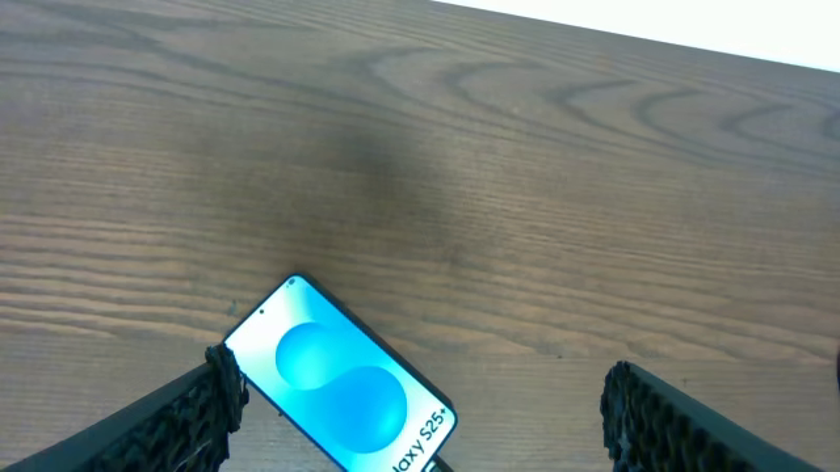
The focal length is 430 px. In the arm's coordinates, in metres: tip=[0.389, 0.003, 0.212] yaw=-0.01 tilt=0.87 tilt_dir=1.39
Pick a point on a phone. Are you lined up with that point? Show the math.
Phone: at (372, 412)
Where the gripper would land if it went straight down: (361, 403)
Offset right in the picture: about 0.007 m
Offset up in the picture: about -0.005 m
Picture right, in the arm's axes = (cos(yaw), sin(yaw)) = (cos(-0.01), sin(-0.01)) = (1.000, -0.010)
Picture up, in the arm's axes = (-sin(yaw), cos(yaw)) = (0.010, 1.000)
Move = offset right * picture right + offset up * picture up = 0.007 * (1.000, -0.010) + (-0.005) * (0.010, 1.000) = (0.007, -0.005) m
Target = tip + move = (0.389, 0.003) + (0.007, -0.005) = (0.396, -0.002) m
Length of the move = sqrt(0.007^2 + (-0.005)^2) = 0.009 m
Lined up (within 0.02 m)? 0.009 < 0.02, so yes
